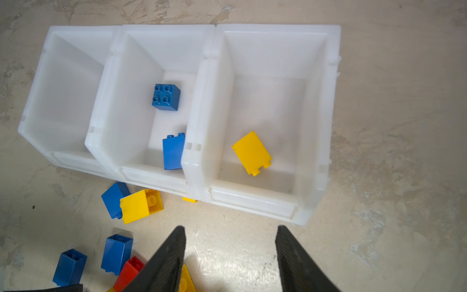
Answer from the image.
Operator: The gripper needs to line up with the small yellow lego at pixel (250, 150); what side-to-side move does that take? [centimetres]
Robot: 2.5 centimetres right
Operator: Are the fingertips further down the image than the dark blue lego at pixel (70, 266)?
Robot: no
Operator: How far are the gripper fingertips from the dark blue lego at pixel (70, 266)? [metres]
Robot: 0.298 metres
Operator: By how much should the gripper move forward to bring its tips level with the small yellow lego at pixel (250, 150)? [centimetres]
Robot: 10.7 centimetres
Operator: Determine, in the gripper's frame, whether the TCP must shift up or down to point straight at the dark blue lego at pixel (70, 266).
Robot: down
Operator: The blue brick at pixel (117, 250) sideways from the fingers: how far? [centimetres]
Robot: 15.6 centimetres left
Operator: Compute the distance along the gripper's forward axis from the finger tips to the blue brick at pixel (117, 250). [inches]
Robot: 3.2 inches
